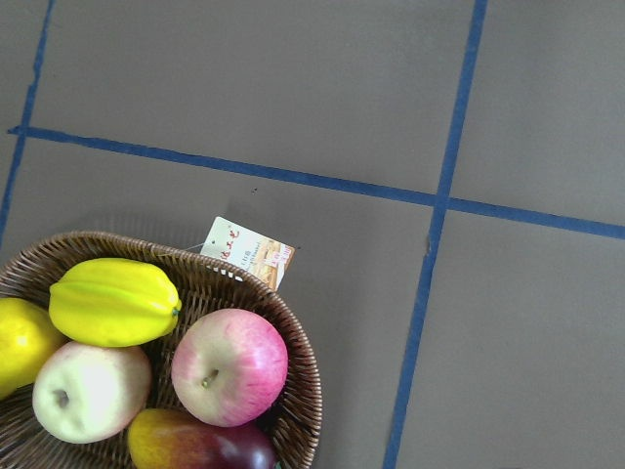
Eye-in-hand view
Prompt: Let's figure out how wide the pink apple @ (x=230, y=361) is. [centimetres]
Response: 7.7 centimetres

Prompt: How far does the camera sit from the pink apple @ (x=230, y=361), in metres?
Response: 0.305 metres

